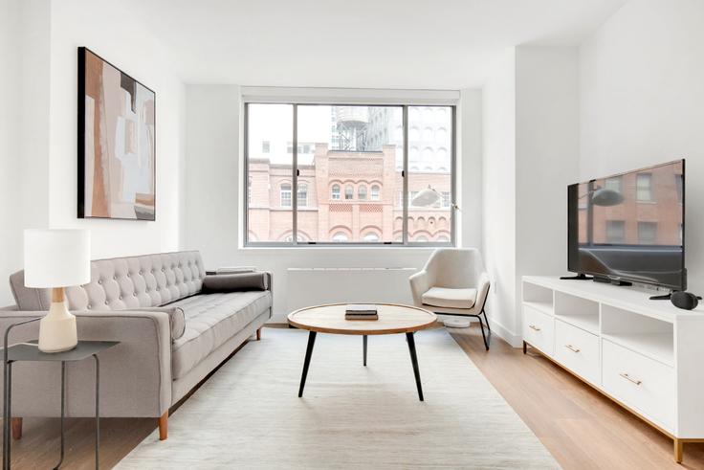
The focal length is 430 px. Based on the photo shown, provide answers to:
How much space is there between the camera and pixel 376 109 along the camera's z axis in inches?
201

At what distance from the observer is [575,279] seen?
3240mm

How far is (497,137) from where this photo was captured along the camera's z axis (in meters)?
4.29

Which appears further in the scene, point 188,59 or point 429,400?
point 188,59

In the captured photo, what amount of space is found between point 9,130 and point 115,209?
82 cm

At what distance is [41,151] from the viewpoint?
97.0 inches

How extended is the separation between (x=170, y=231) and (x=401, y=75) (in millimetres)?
2847

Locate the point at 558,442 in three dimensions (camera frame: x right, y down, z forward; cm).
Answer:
(98, 99, 204)

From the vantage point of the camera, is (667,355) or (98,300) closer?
(667,355)

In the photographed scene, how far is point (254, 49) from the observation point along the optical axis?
12.6ft

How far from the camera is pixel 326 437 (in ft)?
6.81

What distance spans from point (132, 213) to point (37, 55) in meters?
1.24

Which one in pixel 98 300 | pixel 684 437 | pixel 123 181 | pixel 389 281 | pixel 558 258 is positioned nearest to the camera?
pixel 684 437

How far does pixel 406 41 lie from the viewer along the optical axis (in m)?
3.69

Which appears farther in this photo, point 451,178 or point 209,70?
point 451,178

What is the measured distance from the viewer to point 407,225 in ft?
16.8

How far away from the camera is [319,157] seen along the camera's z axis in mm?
5066

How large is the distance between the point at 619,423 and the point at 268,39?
3689 millimetres

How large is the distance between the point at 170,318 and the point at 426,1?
269cm

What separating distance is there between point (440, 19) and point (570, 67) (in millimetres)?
1341

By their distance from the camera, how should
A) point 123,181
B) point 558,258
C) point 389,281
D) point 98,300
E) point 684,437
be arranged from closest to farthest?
point 684,437 < point 98,300 < point 123,181 < point 558,258 < point 389,281

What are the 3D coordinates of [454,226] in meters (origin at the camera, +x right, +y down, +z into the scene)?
(1.22, -0.10, 5.09)

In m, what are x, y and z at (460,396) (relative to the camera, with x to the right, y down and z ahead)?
(0.65, 0.97, 2.58)
